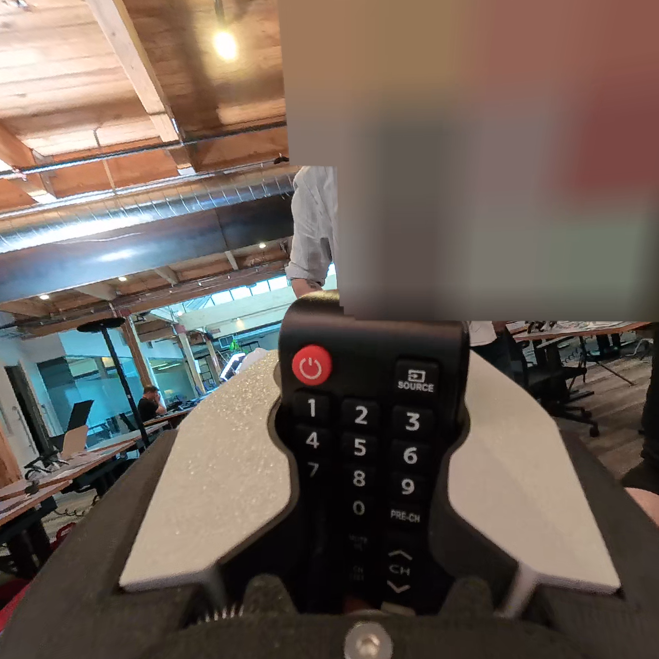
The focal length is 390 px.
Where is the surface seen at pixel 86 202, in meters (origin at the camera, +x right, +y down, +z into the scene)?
(-2.026, -1.020, 3.747)

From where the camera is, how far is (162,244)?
14.342ft

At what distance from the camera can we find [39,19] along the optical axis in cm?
281.4

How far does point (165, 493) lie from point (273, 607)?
3.2 cm

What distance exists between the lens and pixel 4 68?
3.093 m

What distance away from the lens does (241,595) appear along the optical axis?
0.063 meters

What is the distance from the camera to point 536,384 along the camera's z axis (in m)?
2.440

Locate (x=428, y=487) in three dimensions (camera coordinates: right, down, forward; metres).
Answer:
(0.024, 0.038, 0.086)

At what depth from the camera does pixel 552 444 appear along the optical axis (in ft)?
0.254

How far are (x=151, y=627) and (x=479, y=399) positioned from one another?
79 millimetres

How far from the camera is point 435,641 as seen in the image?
0.142 feet

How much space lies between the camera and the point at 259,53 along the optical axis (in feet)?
11.411

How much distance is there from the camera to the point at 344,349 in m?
0.086

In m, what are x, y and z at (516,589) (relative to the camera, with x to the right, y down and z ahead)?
(0.030, 0.042, 0.055)
